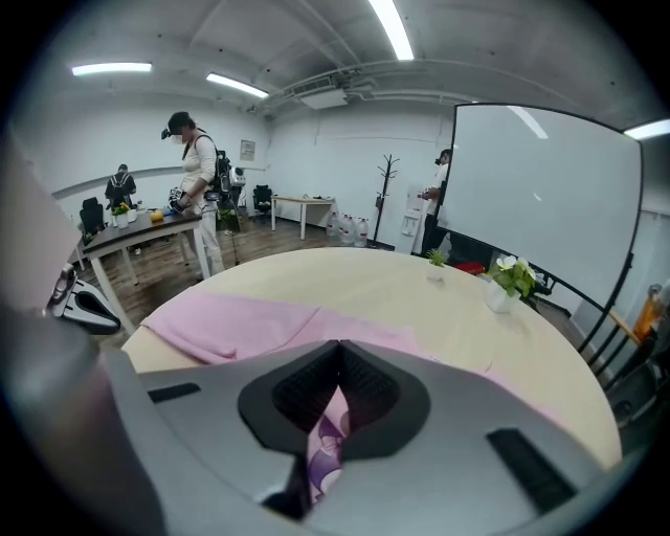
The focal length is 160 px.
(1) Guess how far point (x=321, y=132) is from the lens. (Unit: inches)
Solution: ~120.7in
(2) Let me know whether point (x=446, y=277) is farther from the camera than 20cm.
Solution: Yep
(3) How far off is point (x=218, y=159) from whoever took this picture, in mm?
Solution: ~983mm
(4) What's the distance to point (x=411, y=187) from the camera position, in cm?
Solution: ~247.9cm
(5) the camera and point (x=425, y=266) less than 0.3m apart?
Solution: Nope
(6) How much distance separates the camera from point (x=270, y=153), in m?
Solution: ~3.974m
